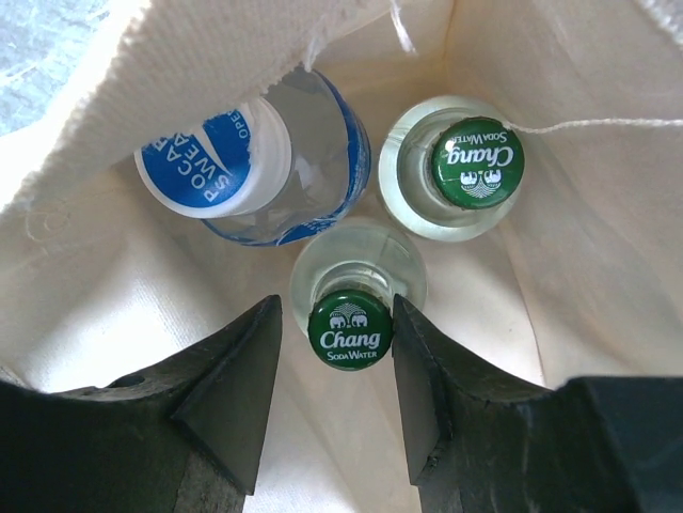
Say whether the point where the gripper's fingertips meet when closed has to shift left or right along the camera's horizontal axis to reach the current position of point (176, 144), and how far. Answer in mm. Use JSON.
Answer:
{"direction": "left", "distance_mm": 30}

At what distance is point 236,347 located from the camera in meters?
0.096

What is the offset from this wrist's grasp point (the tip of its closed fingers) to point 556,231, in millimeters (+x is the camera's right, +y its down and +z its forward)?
(107, -30, 56)

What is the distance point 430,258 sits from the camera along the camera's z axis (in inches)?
11.51

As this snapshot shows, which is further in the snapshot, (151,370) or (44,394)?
(151,370)

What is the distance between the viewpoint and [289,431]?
0.943 feet

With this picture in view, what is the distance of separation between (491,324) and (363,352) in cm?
19.1

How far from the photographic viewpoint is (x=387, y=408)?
0.984 feet

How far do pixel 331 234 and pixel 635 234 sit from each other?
10.1 cm

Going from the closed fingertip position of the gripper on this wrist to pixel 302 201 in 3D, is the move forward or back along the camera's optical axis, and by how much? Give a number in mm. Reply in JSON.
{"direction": "back", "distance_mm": 29}

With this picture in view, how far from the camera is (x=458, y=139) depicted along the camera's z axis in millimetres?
120

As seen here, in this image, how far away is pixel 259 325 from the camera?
0.114m

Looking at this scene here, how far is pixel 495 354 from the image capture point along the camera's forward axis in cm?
30.0

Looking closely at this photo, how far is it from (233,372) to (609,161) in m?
0.095

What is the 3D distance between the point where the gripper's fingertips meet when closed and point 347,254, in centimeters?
2.3

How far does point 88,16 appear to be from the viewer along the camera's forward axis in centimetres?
28.8

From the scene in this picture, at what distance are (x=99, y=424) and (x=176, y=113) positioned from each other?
43 millimetres

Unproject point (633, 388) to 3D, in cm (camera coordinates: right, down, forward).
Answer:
(2.2, 1.1, 3.3)

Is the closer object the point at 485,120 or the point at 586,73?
the point at 586,73

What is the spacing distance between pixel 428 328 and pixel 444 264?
0.618 ft

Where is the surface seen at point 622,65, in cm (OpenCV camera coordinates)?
(4.1, -2.9, 6.3)

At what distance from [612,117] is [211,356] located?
0.304ft

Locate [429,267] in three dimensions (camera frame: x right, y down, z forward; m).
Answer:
(0.056, 0.009, 0.293)

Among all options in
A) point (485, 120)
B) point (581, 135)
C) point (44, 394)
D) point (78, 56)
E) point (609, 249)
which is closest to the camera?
point (44, 394)

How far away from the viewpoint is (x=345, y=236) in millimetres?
167

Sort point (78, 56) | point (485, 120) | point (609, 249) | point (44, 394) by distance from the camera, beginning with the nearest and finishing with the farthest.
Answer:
point (44, 394)
point (485, 120)
point (609, 249)
point (78, 56)

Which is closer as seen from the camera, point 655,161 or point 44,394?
point 44,394
